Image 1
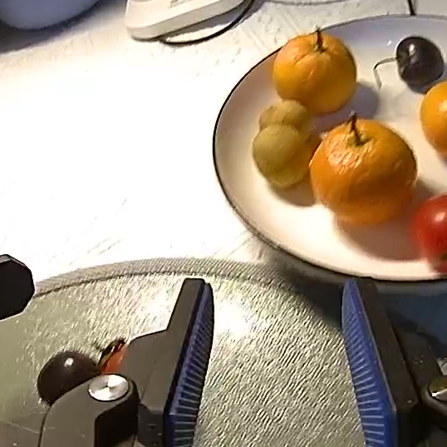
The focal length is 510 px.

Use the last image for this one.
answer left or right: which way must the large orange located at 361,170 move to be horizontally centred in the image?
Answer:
left
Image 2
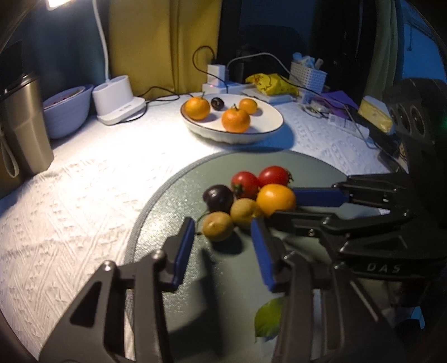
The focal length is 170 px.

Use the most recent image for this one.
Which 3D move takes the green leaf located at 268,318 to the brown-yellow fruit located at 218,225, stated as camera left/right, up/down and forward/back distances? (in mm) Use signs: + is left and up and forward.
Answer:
+35, +63, +37
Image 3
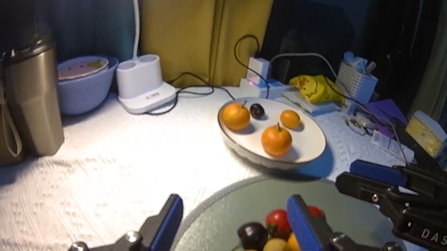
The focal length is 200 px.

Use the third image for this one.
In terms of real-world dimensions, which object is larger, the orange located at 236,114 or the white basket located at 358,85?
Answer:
white basket
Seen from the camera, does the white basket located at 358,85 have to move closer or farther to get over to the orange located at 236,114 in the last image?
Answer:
closer
